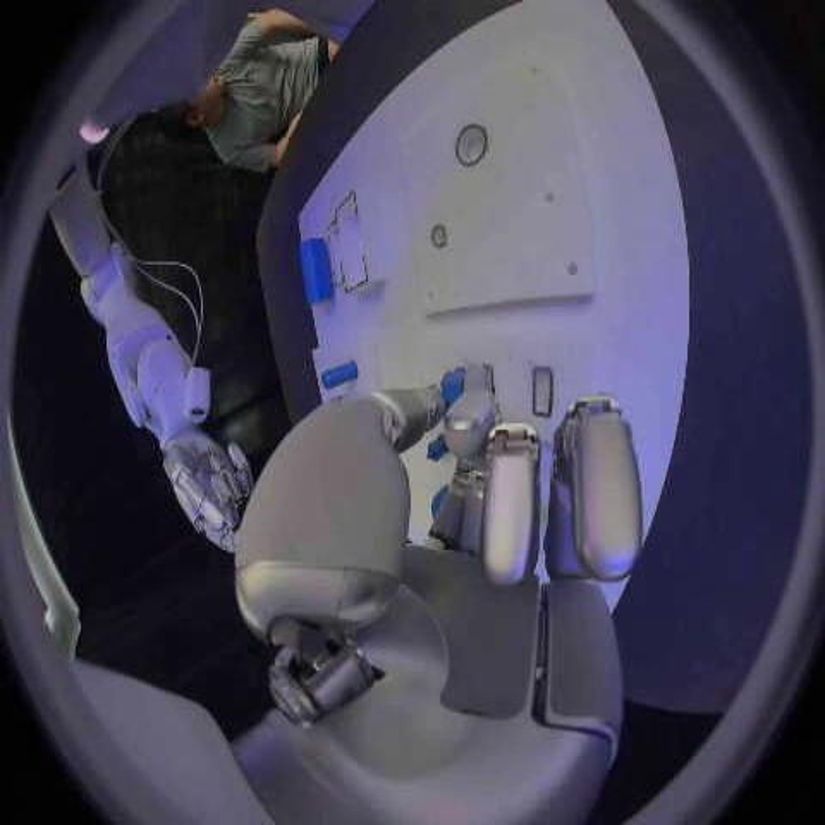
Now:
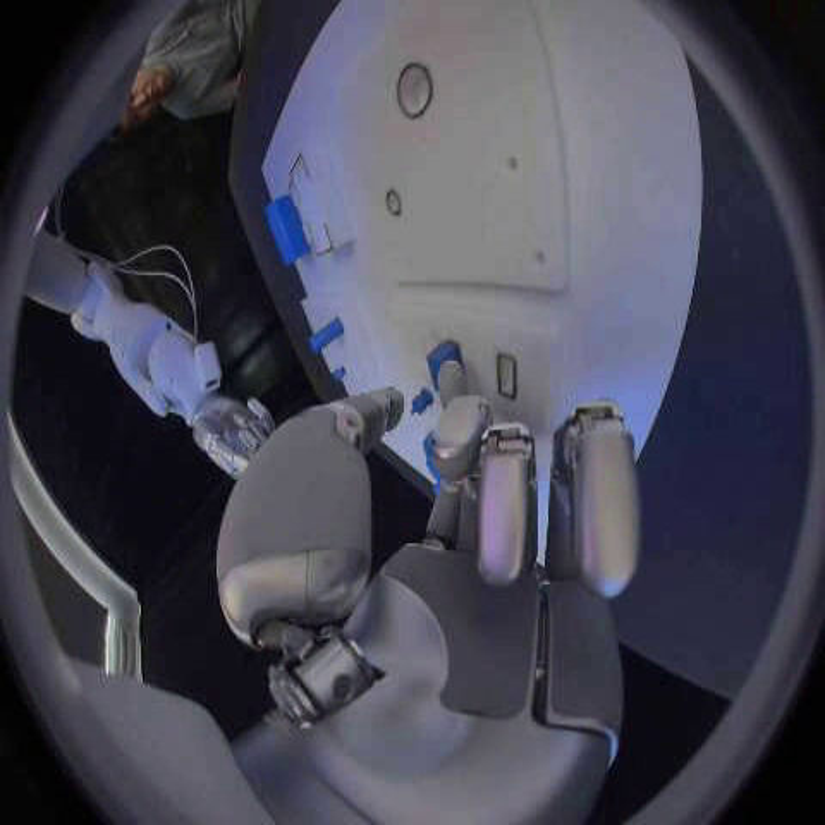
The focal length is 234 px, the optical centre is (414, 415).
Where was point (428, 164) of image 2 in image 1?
[477, 202]
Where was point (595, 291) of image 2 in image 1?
[615, 295]
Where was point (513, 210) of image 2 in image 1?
[548, 234]
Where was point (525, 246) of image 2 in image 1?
[559, 262]
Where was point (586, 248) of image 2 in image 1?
[606, 261]
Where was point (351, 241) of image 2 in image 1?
[383, 281]
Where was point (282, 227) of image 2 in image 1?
[313, 263]
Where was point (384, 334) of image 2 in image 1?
[403, 376]
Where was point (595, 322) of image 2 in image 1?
[618, 322]
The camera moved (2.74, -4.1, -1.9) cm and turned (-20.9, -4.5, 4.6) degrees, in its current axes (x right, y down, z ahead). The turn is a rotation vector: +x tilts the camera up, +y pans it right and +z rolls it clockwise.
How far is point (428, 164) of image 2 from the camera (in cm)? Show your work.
In image 1: (477, 202)
Lens distortion: too large to triangulate
Depth ≈ 8.4 cm
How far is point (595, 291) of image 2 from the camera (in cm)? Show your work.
In image 1: (615, 295)
Lens distortion: too large to triangulate
Depth ≈ 7.2 cm
